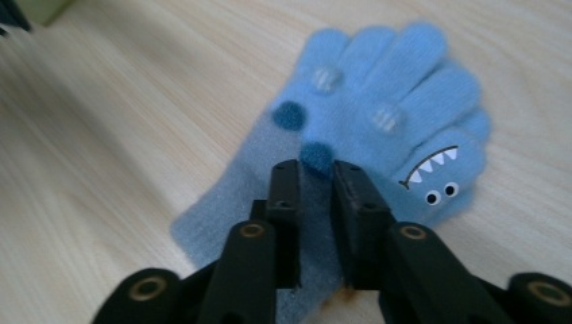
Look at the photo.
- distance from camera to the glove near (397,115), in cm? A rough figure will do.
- 12 centimetres, roughly.
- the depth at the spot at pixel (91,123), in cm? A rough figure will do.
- Roughly 17 centimetres from the viewpoint.
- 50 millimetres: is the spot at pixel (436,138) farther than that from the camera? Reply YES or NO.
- YES
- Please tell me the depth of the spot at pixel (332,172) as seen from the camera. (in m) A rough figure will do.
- Roughly 0.10 metres.
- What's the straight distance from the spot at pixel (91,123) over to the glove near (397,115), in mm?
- Estimated: 165 millimetres.
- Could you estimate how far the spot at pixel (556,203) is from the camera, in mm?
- That's 108 millimetres.
